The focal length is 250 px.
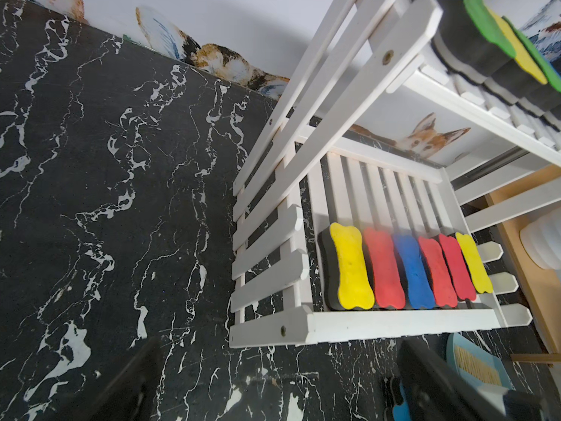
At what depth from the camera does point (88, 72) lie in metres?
0.349

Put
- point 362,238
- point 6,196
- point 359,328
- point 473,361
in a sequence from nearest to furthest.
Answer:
point 359,328 → point 362,238 → point 6,196 → point 473,361

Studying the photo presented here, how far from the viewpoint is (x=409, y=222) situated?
1.026 feet

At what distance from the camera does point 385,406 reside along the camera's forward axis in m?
0.343

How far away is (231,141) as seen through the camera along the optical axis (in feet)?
1.351

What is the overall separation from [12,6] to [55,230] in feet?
1.044

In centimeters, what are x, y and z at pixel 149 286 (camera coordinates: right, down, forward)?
(-14.4, 7.8, 27.9)

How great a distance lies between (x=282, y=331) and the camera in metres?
0.184

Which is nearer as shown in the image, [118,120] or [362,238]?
[362,238]

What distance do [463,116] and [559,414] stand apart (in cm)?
71.7

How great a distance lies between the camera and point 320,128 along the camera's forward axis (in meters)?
0.171

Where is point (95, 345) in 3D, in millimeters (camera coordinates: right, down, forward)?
(-175, 119, 240)

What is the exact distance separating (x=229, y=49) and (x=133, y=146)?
0.804 feet

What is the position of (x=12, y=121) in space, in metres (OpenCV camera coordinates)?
(-0.303, -0.095, 0.285)

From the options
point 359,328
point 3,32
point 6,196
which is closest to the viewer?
point 359,328

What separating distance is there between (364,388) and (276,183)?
0.968 ft

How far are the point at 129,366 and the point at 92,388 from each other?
0.012m

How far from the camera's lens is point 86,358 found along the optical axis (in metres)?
0.233

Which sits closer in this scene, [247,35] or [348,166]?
[348,166]

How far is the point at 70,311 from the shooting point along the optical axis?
0.242 meters

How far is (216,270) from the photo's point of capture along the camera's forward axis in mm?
318

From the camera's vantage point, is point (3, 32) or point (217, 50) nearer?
point (3, 32)

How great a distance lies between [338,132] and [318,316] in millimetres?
125
